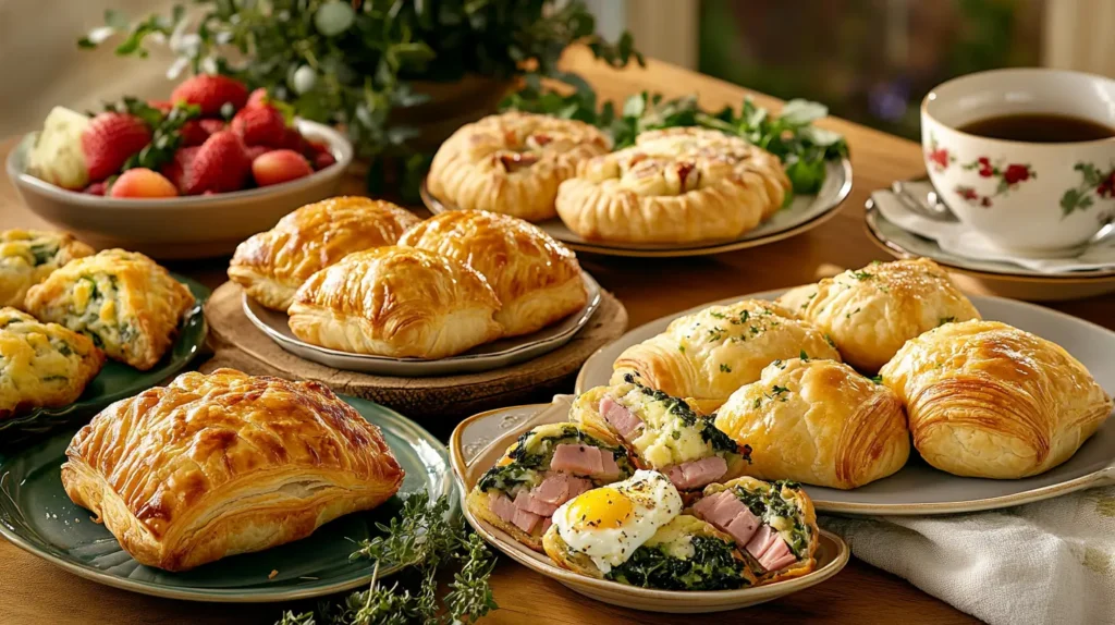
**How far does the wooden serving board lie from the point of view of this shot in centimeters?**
86.7 centimeters

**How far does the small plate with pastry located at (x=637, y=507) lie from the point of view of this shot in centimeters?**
69.8 centimeters

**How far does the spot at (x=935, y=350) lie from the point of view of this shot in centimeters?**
79.5 centimeters

